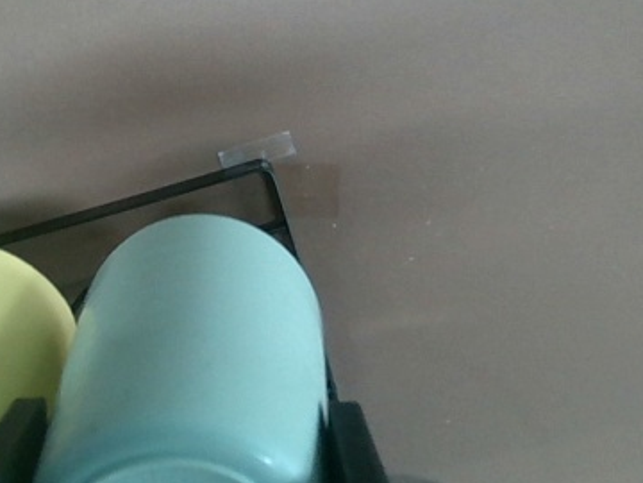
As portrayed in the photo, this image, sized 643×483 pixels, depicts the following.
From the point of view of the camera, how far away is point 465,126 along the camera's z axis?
283mm

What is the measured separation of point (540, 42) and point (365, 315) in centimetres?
13.2

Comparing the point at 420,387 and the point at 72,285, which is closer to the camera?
the point at 72,285

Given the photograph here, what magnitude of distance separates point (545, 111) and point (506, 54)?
0.095 feet

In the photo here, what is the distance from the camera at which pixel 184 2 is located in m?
0.251

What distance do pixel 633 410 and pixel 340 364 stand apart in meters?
0.138

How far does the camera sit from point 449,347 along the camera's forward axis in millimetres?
319

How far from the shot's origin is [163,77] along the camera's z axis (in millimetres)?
260

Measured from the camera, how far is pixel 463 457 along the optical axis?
341mm

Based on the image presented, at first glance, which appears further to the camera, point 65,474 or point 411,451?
point 411,451

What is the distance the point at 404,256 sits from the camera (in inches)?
11.82

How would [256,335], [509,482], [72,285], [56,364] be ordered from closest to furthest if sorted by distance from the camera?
[256,335], [56,364], [72,285], [509,482]

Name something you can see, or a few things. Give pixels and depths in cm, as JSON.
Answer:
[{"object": "mint green cup", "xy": [190, 421], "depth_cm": 12.5}]

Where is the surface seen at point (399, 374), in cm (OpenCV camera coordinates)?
(3.3, 5.9, 32.1)

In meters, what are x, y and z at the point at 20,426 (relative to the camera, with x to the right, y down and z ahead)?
(-0.061, 0.038, 0.137)

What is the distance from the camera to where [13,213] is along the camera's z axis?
27.1 cm

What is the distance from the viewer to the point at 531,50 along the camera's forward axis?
0.275 meters

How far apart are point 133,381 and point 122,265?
2.12 inches
